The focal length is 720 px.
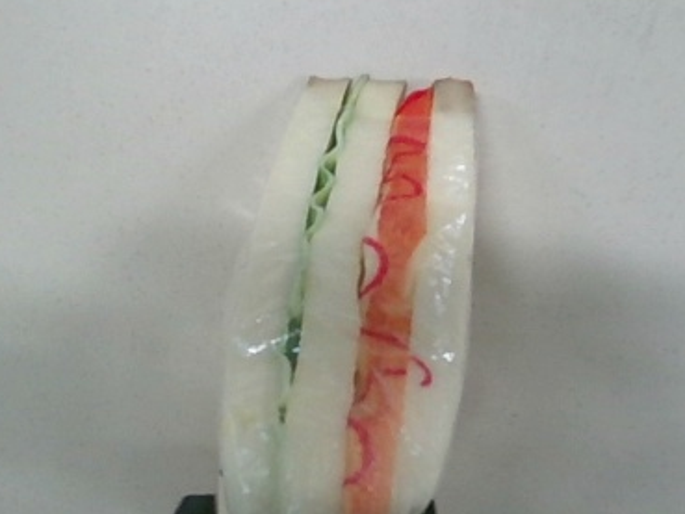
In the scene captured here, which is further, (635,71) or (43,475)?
(43,475)

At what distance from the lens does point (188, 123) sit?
21.0cm

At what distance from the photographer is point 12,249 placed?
8.67 inches

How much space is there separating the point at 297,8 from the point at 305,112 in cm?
4.1

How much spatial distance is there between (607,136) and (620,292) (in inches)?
1.81

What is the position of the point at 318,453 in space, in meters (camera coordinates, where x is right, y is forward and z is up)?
(-0.004, 0.134, -0.037)

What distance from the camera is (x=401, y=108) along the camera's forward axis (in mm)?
175

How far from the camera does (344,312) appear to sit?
140 mm

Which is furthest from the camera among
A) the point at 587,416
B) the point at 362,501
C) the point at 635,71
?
the point at 587,416

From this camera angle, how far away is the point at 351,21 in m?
0.201

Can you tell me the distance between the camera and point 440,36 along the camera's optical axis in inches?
7.90

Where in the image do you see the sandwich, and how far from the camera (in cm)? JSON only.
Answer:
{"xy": [351, 349], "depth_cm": 13.8}

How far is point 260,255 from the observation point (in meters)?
0.149

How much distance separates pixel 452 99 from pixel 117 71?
0.096 m

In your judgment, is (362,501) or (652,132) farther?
(652,132)

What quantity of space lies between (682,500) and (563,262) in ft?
0.294

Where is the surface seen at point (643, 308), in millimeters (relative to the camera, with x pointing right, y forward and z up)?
(90, 212, -16)

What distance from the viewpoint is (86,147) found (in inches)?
8.38
